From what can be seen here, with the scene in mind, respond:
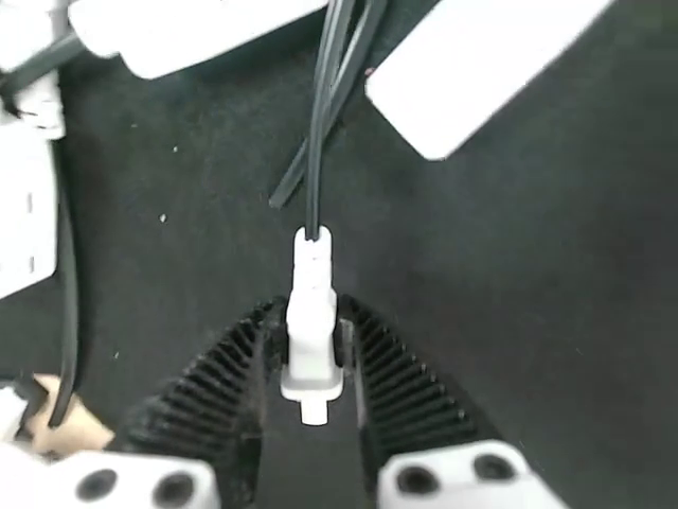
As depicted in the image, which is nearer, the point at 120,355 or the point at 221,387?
the point at 221,387

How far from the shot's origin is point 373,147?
0.130m

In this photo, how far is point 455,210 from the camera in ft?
0.453

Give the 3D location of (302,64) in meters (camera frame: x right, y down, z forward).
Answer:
(-0.008, -0.046, 0.121)

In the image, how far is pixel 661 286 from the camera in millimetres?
148

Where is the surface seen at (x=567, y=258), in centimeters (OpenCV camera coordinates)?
(7.0, 0.3, 14.4)

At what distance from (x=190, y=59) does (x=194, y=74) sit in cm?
2.0

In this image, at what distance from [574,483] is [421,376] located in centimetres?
13.2

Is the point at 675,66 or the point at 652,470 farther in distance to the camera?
the point at 652,470

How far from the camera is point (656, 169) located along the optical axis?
0.432 ft

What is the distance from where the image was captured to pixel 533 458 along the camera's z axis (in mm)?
182

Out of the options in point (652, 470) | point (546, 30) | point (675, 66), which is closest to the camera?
point (546, 30)

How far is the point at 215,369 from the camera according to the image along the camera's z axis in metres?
0.101

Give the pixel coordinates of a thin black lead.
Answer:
[329,123]

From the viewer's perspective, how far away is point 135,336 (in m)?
0.160

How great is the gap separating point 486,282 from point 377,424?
75mm

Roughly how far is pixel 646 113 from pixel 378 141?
70 mm

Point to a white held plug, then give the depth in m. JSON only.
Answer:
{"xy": [313, 361], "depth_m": 0.121}

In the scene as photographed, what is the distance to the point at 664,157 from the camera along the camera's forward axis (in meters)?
0.130
